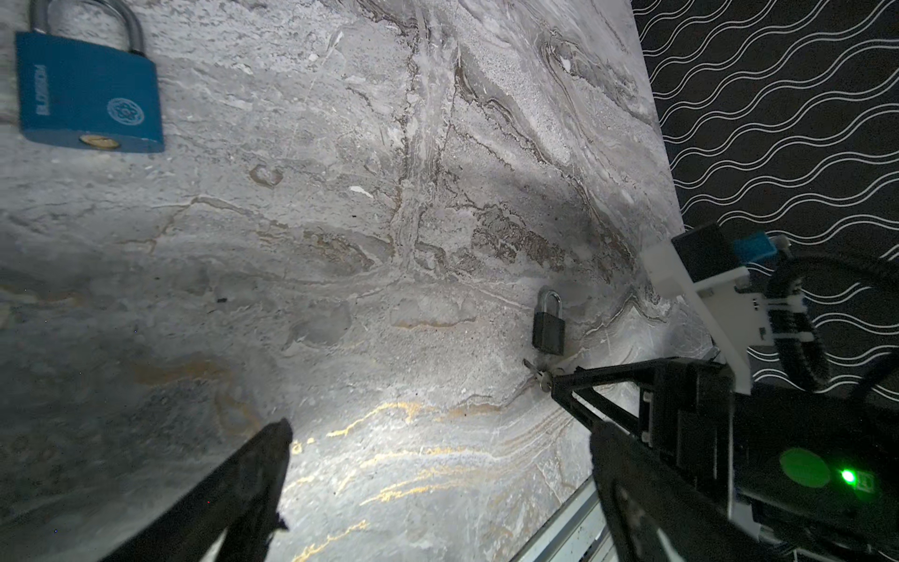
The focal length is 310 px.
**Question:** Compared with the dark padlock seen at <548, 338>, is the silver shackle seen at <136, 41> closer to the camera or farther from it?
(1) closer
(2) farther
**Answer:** 1

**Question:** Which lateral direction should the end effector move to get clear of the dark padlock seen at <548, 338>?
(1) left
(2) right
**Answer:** 1

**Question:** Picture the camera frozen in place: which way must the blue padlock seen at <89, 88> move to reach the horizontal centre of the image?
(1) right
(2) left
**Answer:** 1

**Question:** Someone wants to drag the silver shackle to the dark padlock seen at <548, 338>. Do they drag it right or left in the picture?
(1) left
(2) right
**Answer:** 2

